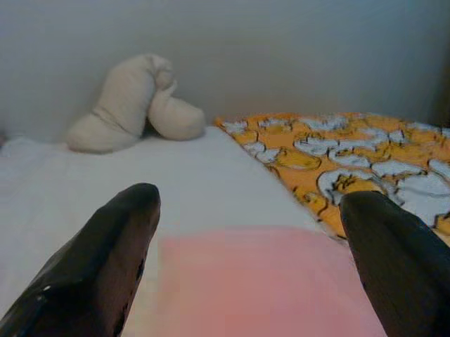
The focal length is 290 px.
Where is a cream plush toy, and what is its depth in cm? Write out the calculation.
Location: (129, 106)
Opposite edges: (124, 61), (137, 141)
Size in the image = sqrt((137 - 124)^2 + (141 - 61)^2) = 81 px
Physical size ≈ 27.5 cm
Depth = focal length * physical size / size in the image = 290 * 27.5 / 81 = 98.5 cm
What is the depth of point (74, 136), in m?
0.934
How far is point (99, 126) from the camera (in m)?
0.948
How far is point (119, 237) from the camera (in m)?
0.069
